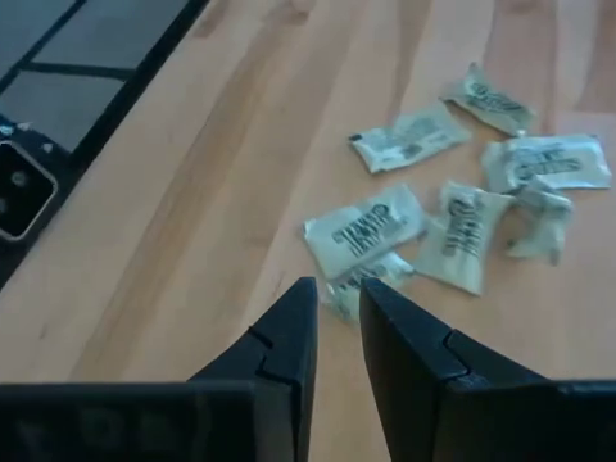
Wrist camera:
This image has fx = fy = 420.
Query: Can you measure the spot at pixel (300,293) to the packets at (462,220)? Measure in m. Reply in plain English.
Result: They're about 0.137 meters apart.
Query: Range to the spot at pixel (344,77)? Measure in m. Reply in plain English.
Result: Roughly 0.281 meters from the viewpoint.
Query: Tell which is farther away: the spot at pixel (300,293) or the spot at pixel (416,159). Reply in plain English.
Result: The farther one is the spot at pixel (416,159).
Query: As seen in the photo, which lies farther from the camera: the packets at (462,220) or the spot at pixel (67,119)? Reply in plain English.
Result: The spot at pixel (67,119) is the farther one.
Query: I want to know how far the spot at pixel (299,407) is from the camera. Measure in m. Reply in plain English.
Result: Looks like 0.061 meters.
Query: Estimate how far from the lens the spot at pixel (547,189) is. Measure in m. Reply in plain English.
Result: I'd estimate 0.198 meters.
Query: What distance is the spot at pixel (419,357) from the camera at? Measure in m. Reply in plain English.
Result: 0.069 meters, roughly.
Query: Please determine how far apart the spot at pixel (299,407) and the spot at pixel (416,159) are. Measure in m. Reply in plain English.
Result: My estimate is 0.194 meters.
